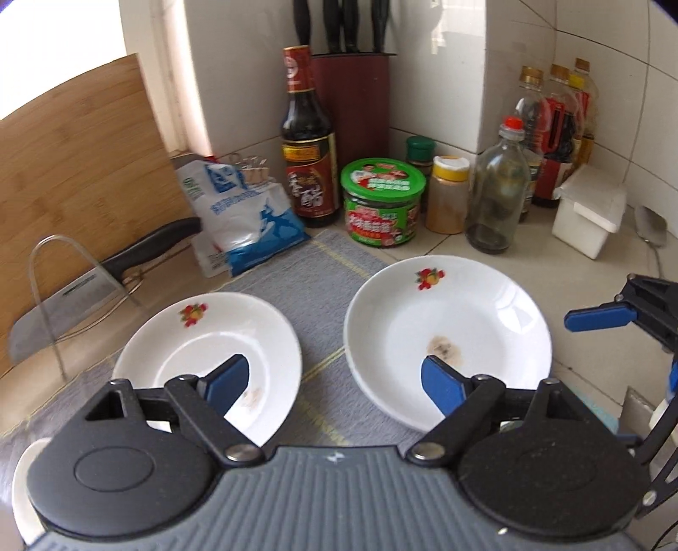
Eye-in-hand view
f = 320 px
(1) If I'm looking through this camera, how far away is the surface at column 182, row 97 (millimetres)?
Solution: 363mm
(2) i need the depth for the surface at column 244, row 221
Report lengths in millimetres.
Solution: 359mm
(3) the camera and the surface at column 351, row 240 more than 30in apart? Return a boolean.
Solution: false
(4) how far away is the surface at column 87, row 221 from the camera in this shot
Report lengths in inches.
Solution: 10.3in
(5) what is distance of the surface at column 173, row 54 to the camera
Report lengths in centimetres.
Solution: 31.5cm
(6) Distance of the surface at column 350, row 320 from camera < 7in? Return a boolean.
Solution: false
